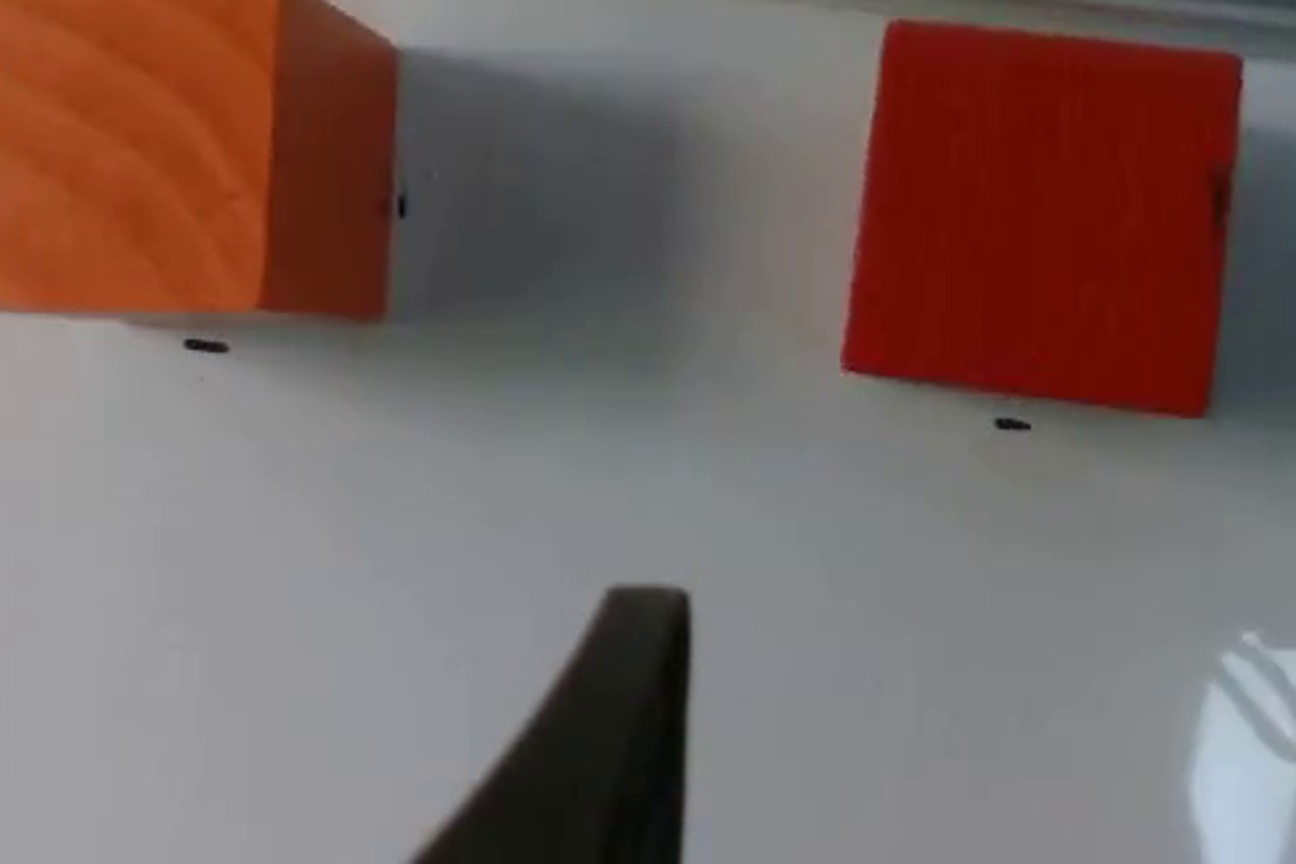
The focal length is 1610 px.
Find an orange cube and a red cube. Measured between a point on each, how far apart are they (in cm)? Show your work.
Orange cube: pixel (160, 147), depth ~ 21.9 cm
Red cube: pixel (1048, 216), depth ~ 20.3 cm
Difference in the image plane ~ 11.7 cm
Depth difference = 21.9 - 20.3 = 1.6 cm
Total distance = sqrt(difference in the image plane**2 + depth difference**2) = sqrt(11.7**2 + 1.6**2) = 11.8 cm
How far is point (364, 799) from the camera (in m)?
0.264
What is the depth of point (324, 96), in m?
0.237
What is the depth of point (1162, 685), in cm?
24.9
